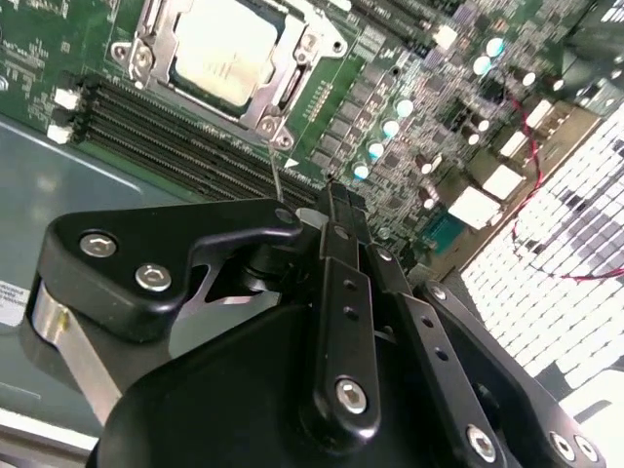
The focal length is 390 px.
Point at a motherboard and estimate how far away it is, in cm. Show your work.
Location: (217, 99)
Opposite edges: (47, 135), (555, 135)
Size in pixels = 555 - 47 = 508 px
Real size ~ 26.0 cm
Depth = focal length * real size / size in pixels = 390 * 26.0 / 508 = 20.0 cm
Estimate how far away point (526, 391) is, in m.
0.087
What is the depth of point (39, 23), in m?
0.188
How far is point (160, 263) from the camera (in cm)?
7.5
